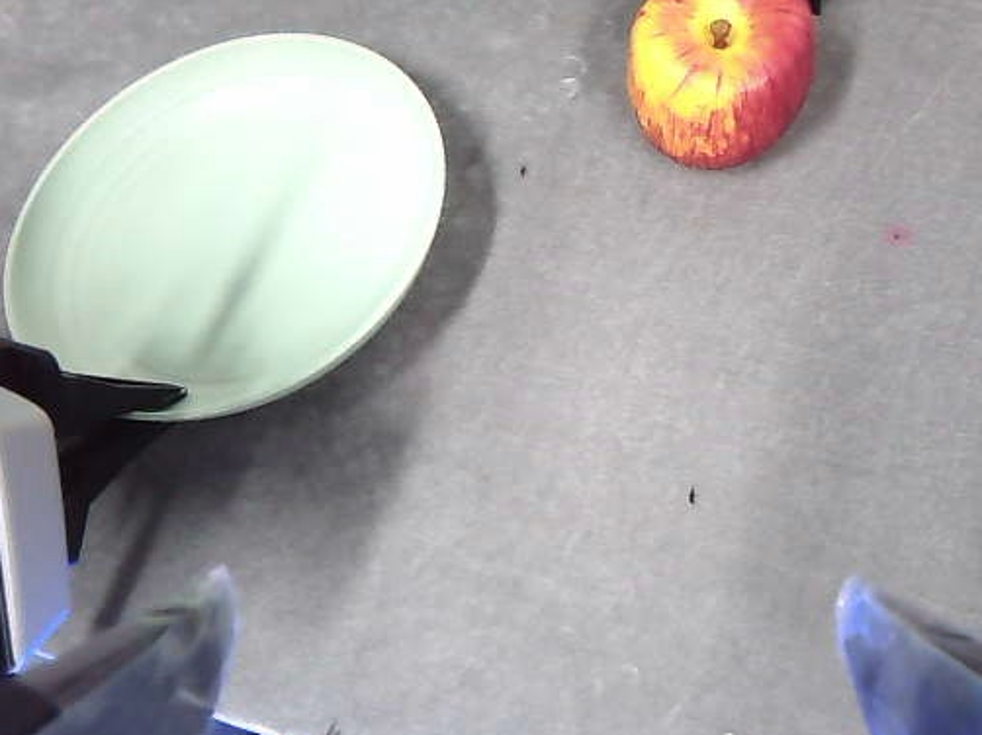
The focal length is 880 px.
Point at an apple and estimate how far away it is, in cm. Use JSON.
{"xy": [718, 63], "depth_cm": 31.7}
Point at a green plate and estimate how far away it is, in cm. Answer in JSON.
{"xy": [223, 214], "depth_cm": 41.4}
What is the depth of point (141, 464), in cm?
38.0
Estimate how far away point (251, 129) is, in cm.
42.5
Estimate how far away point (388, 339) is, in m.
0.378
